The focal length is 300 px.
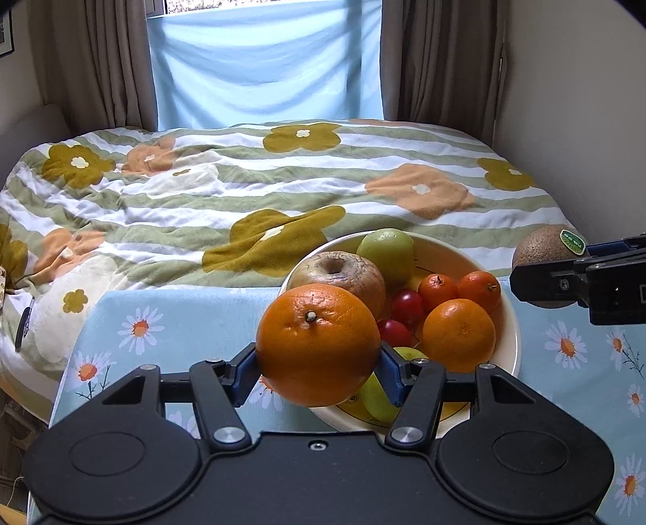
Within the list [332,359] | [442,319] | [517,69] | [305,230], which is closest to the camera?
[332,359]

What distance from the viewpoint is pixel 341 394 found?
0.400ft

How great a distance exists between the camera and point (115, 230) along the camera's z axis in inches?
27.72

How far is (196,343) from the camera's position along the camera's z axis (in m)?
0.25

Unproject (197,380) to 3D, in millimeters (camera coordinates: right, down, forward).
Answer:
(-40, 33, 89)

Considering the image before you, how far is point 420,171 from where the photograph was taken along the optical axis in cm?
80.1

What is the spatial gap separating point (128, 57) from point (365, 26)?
43.76 inches

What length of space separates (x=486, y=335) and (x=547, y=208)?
0.72 metres

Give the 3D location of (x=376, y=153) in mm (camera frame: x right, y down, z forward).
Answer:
(185, -401, 880)

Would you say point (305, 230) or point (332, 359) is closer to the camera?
point (332, 359)

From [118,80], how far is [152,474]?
160.1 centimetres

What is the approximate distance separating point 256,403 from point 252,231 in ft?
1.61

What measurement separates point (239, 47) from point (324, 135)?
0.72 metres

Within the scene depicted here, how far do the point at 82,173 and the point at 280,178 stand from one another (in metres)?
0.75

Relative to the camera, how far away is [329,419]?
0.17m

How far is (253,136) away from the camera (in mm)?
973

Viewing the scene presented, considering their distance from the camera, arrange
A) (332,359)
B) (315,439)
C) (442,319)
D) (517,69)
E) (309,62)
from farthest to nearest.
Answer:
1. (309,62)
2. (517,69)
3. (442,319)
4. (332,359)
5. (315,439)

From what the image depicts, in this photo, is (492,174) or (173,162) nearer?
(492,174)

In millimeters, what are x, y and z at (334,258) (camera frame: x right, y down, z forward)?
(12, -16, 226)

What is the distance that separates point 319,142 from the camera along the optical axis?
3.016 feet

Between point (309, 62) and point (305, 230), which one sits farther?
point (309, 62)

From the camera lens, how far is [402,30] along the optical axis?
35.93 inches

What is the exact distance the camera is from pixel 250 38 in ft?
3.39
